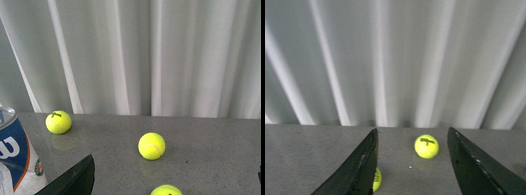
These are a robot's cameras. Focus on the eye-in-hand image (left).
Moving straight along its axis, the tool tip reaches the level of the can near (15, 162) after 116mm.
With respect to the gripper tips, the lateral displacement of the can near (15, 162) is 194mm to the left.
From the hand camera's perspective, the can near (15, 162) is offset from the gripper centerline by 110mm down.
